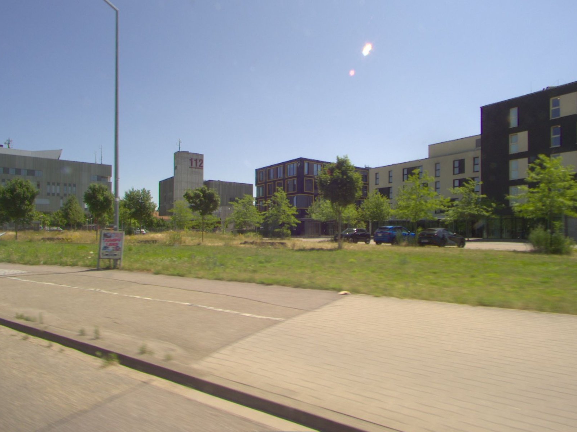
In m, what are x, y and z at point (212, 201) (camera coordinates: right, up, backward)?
(-6.22, 1.17, -29.06)

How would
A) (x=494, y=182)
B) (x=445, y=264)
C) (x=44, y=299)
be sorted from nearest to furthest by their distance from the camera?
(x=44, y=299) < (x=445, y=264) < (x=494, y=182)

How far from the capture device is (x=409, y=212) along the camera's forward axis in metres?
27.3

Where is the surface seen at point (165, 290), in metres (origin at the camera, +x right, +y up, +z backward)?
(-2.68, -1.56, -7.67)

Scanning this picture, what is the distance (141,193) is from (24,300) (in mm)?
45771

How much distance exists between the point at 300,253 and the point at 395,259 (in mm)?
5528

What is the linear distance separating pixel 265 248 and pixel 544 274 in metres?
16.1

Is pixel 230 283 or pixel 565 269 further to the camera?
pixel 565 269

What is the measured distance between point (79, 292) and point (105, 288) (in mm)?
552

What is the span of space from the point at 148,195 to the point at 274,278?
46102 millimetres

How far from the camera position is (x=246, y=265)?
12.1 m

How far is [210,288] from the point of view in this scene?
7.96m

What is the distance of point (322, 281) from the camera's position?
871cm

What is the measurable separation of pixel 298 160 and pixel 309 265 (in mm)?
63072

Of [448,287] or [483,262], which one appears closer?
[448,287]

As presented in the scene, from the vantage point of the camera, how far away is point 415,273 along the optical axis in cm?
1083

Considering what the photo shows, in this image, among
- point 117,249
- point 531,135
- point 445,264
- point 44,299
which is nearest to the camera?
point 44,299

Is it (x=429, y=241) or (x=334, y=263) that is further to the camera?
(x=429, y=241)

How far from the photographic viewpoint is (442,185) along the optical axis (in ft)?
195

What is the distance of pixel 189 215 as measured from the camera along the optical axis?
72688 mm

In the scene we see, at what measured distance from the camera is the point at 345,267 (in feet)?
40.1

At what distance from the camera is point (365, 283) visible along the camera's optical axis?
28.2ft

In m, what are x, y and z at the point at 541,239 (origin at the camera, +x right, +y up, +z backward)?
(15.27, -1.38, -21.49)
